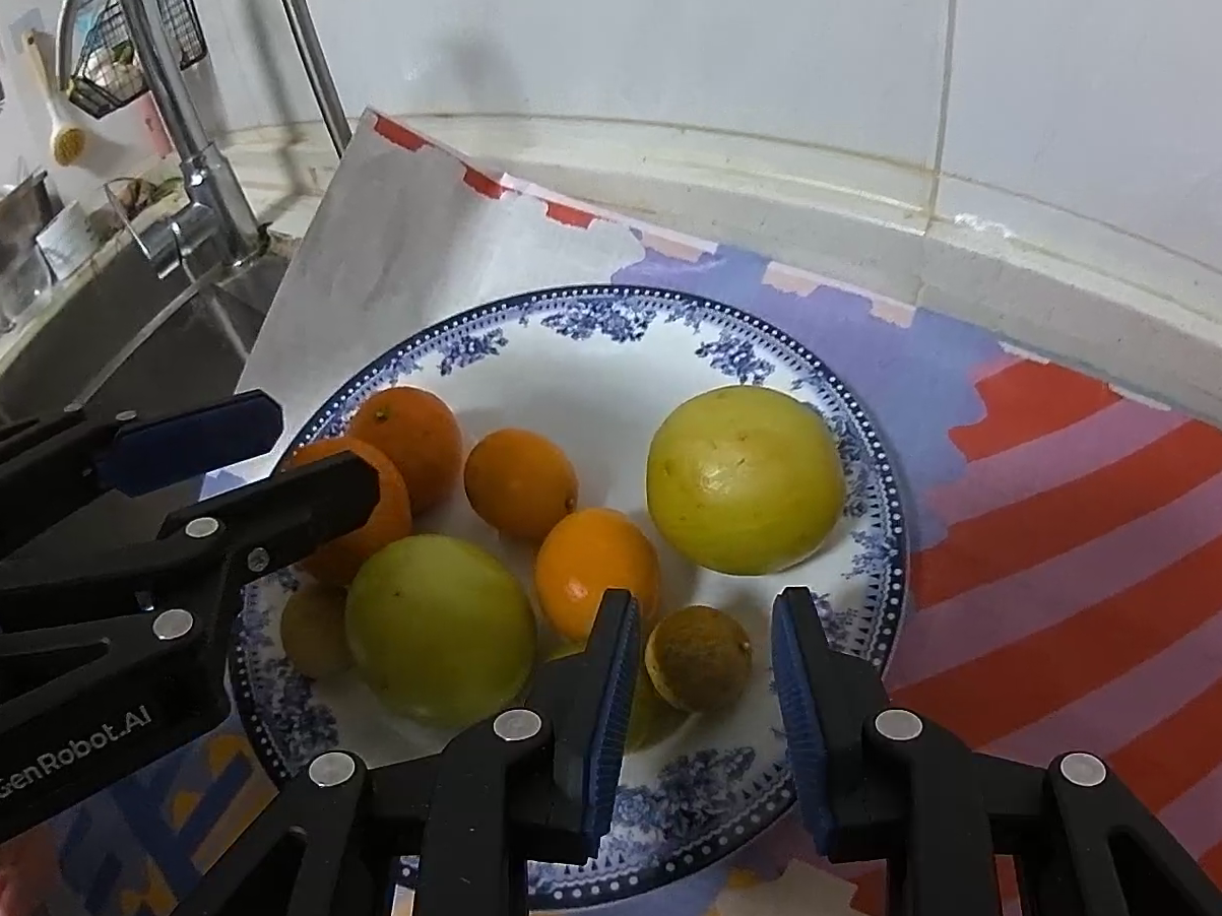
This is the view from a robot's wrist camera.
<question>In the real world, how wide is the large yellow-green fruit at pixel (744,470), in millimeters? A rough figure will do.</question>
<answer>49 mm.</answer>
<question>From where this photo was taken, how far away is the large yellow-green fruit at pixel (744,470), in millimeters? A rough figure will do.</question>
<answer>146 mm.</answer>
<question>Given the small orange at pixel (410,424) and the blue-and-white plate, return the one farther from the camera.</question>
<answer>The blue-and-white plate.</answer>
